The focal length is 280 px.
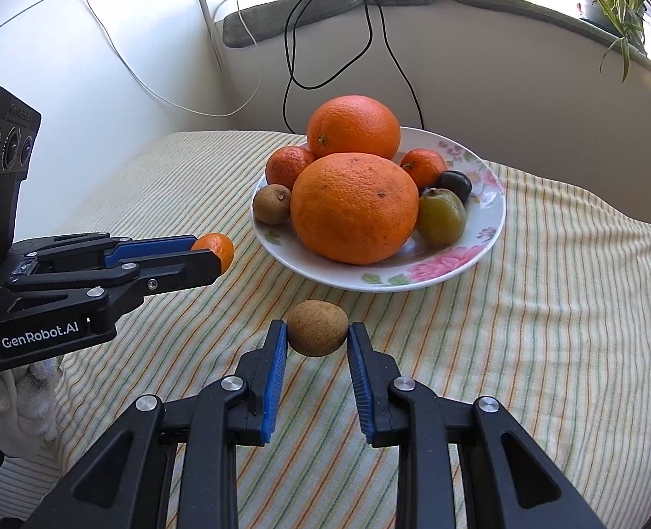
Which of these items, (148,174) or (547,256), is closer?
(547,256)

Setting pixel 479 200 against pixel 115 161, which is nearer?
pixel 479 200

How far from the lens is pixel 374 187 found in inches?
5.32

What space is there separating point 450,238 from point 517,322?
0.215ft

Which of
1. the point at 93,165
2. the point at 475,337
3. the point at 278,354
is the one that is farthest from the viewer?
the point at 93,165

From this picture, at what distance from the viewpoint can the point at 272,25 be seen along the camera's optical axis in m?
0.359

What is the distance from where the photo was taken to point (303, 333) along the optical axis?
11.0cm

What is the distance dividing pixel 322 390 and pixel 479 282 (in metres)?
0.113

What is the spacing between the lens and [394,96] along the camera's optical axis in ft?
1.295

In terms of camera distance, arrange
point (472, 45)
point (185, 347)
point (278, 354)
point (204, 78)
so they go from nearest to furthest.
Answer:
point (278, 354) → point (185, 347) → point (472, 45) → point (204, 78)

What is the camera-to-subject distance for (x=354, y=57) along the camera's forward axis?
1.187 ft

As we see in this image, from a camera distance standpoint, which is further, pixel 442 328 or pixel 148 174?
pixel 148 174

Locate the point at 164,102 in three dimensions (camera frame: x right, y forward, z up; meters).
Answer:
(-0.303, 0.407, 0.306)

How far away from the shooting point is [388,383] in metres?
0.077

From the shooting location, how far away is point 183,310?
17.7 cm

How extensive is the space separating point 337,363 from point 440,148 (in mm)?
187

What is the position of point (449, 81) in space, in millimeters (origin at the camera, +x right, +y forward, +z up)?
(190, 332, 273)

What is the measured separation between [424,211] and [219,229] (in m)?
0.164

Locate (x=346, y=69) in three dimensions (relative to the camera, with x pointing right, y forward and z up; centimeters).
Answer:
(3.8, 38.6, 32.1)

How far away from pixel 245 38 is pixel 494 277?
22.10 inches

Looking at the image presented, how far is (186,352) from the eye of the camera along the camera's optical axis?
0.155m

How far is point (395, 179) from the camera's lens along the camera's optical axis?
141 millimetres

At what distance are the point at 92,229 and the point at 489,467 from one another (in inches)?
16.62
